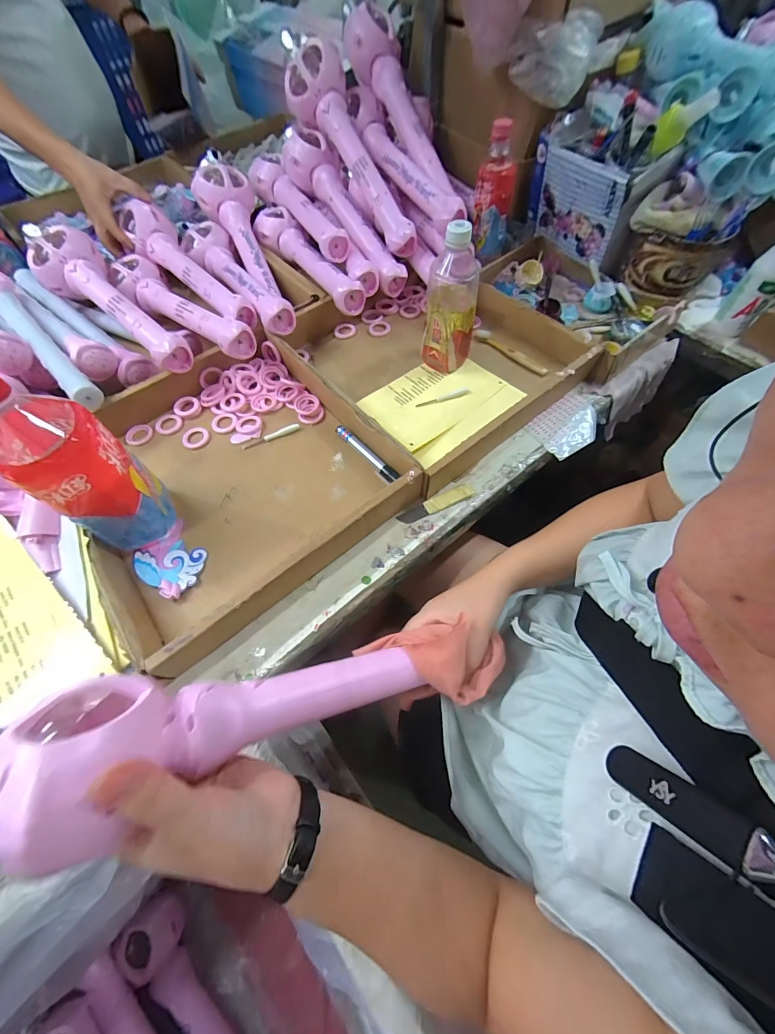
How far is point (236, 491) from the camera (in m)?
0.447
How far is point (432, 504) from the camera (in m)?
0.470
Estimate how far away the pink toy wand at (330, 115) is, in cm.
59.0
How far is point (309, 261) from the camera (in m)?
0.603
